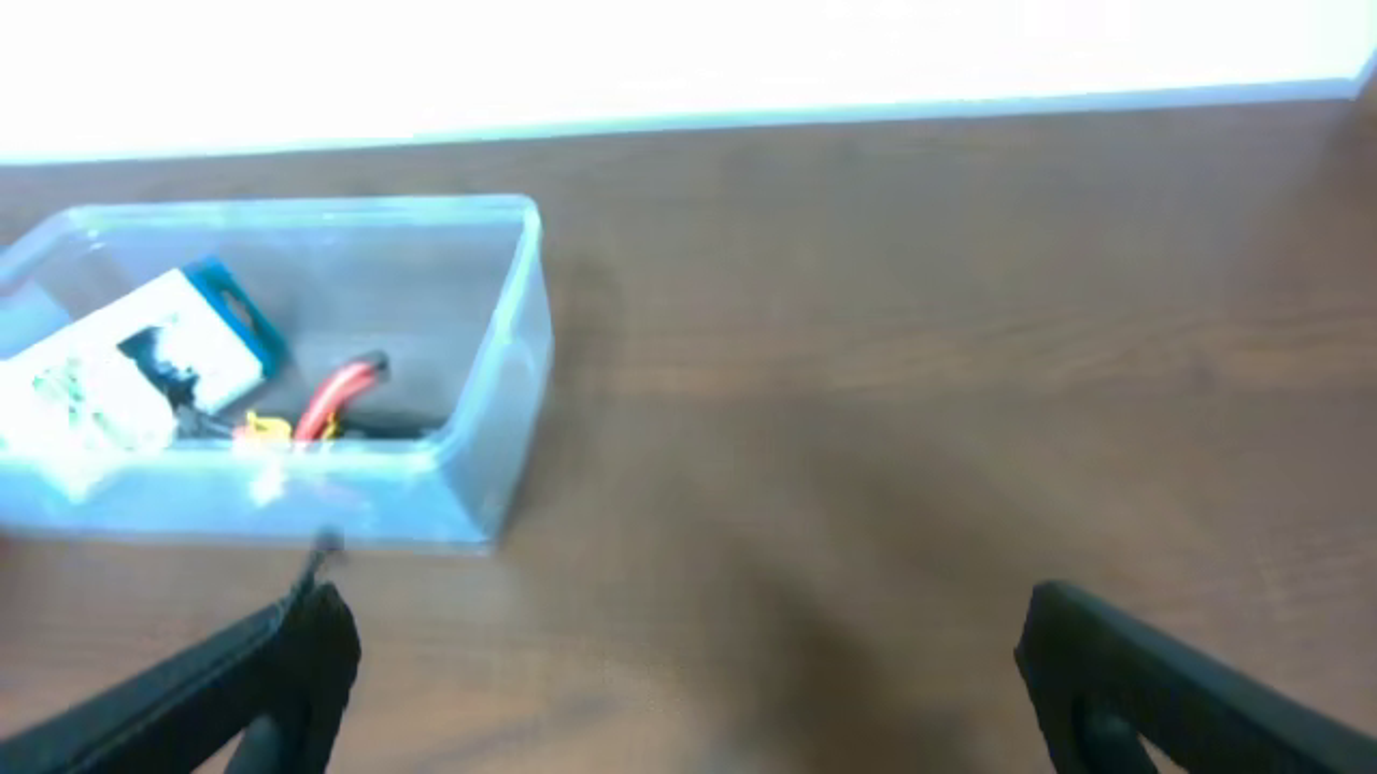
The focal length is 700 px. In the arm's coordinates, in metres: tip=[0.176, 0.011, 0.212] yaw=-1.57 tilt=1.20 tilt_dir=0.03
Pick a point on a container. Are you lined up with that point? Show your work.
Container: pixel (493, 465)
Spot straight below the gripper: below the picture
Error right in the picture ≈ -0.119 m
Error up in the picture ≈ 0.185 m
Picture right, in the arm's axes = (cos(yaw), sin(yaw)) = (cos(-1.57), sin(-1.57)) = (0.001, -1.000)
Picture up, in the arm's axes = (-sin(yaw), cos(yaw)) = (1.000, 0.001)
Move = error right × picture right + error up × picture up = -0.119 × (0.001, -1.000) + 0.185 × (1.000, 0.001) = (0.185, 0.119) m
New position = tip + move = (0.176, 0.011) + (0.185, 0.119) = (0.361, 0.130) m
Distance to move = √(0.185² + 0.119²) = 0.220 m
Lined up (within 0.02 m)? 0.220 ≥ 0.02, so no
